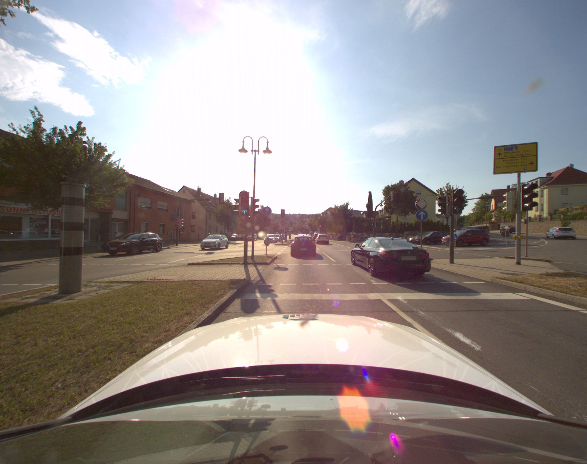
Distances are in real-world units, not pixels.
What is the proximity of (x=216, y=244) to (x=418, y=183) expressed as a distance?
156 feet

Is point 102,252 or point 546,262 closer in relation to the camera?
point 546,262

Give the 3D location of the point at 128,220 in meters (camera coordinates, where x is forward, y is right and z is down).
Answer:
(24.56, -18.88, -1.13)

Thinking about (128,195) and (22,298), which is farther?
(128,195)

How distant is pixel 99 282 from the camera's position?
252 inches

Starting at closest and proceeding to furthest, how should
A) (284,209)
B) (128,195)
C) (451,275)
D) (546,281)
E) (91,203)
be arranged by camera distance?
(546,281) < (451,275) < (91,203) < (128,195) < (284,209)

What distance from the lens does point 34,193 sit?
1252 cm

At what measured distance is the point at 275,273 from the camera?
849 cm

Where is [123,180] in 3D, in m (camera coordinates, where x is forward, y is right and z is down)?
(16.99, -13.49, -3.85)

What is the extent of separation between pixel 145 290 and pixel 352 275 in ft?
20.4

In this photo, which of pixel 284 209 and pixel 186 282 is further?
pixel 284 209

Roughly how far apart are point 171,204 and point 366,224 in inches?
1257

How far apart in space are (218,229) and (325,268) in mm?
43855

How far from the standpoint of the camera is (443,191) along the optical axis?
39.5m

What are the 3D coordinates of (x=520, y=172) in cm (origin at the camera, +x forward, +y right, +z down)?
(1130, 1148, -294)

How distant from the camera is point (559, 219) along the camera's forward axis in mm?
35696

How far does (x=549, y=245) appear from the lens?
19.4 metres

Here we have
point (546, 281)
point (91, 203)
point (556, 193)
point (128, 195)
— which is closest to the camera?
point (546, 281)

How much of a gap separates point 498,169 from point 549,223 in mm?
44120

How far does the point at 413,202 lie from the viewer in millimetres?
33839

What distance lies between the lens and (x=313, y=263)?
434 inches

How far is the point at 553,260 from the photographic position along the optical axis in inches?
418

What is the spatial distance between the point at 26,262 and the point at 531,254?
29.0 meters
